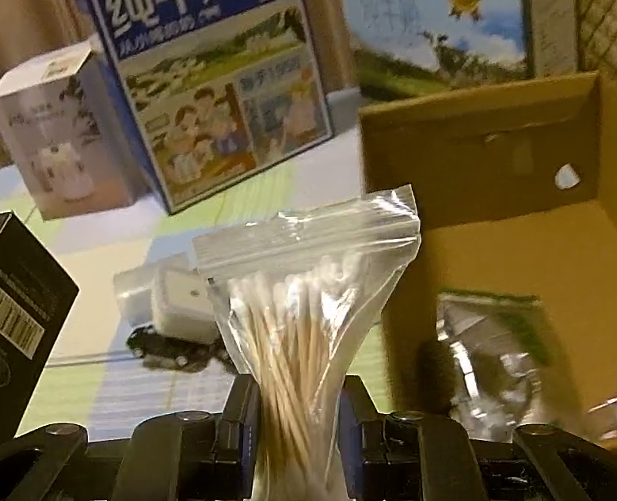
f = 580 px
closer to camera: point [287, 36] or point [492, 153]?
point [492, 153]
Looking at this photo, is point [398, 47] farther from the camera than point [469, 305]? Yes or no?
yes
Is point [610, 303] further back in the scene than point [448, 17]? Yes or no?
no
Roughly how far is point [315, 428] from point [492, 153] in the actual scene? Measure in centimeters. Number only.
39.5
